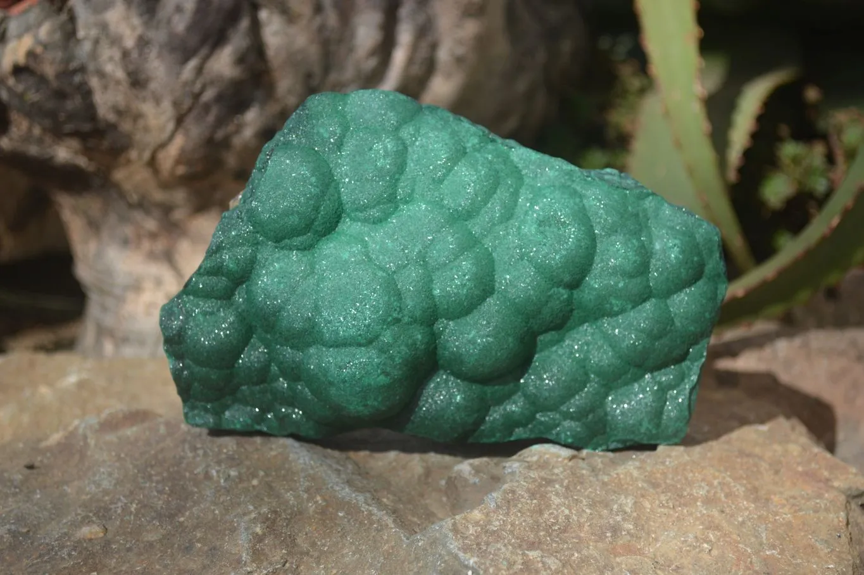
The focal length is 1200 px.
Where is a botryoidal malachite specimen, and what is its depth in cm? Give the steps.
Location: (442, 289)
Opposite edges: (195, 271), (718, 306)
Apparent size = √((718 - 195)² + (306 - 271)²) = 524 px
Real size ≈ 13.0 cm
Distance from the camera = focal length · real size / apparent size = 1200 · 13.0 / 524 = 29.8 cm
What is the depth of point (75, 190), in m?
0.389
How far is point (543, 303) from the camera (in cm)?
29.7
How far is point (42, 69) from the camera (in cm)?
33.9
